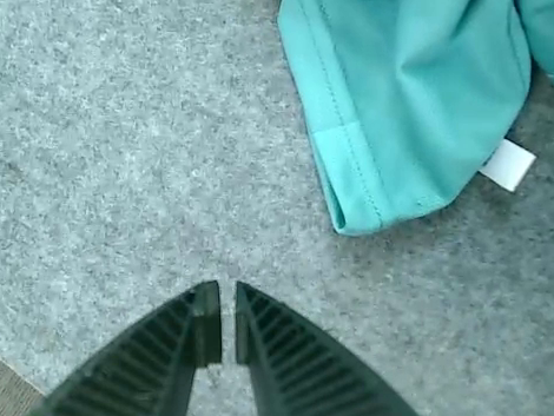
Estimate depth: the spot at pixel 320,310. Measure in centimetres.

21.2 centimeters

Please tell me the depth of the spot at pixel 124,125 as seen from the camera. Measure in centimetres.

21.4 centimeters

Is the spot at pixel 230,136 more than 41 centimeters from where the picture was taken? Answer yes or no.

No

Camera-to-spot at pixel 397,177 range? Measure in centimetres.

19.3 centimeters

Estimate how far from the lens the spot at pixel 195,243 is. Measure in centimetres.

21.6 centimeters

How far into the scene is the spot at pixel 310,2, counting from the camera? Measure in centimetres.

18.9 centimeters

